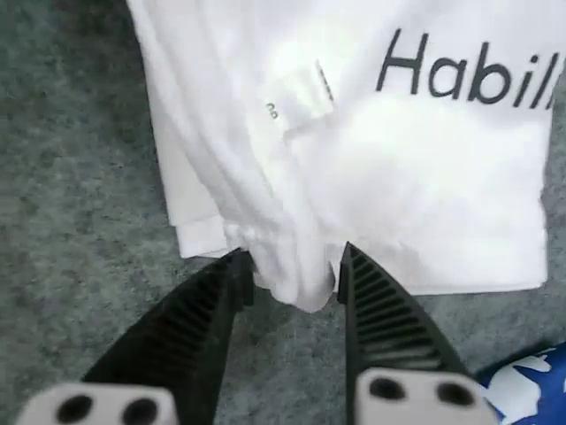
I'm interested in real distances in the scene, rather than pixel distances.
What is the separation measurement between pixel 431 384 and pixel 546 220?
142 mm

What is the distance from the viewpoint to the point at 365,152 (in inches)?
5.52

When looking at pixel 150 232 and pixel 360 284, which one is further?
pixel 150 232

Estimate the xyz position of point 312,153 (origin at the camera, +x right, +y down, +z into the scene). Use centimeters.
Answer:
(1.2, -1.8, 13.5)

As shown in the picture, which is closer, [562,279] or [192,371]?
[192,371]

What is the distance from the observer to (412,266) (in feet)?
0.515

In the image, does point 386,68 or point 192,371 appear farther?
point 386,68

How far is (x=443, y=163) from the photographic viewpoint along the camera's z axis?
149 mm

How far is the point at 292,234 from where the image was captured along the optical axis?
0.125 m

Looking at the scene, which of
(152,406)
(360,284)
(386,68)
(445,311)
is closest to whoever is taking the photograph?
(152,406)

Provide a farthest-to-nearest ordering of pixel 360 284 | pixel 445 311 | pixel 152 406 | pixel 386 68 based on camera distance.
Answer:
pixel 445 311, pixel 386 68, pixel 360 284, pixel 152 406

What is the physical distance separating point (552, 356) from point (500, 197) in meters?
0.092

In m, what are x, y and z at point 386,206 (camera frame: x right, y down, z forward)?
(0.040, 0.000, 0.148)

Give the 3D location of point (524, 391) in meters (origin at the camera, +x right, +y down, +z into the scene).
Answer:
(0.113, 0.085, 0.184)

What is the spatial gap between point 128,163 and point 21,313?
0.064 meters

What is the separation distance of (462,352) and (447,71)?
136 mm

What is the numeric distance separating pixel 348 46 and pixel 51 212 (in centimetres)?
10.8

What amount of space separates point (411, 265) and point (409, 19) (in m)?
0.088

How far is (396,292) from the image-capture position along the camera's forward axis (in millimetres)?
107

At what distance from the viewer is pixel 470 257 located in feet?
0.527

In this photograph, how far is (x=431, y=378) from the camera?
0.259 feet

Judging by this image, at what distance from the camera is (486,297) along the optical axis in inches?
7.45

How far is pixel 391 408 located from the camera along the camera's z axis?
0.073 metres
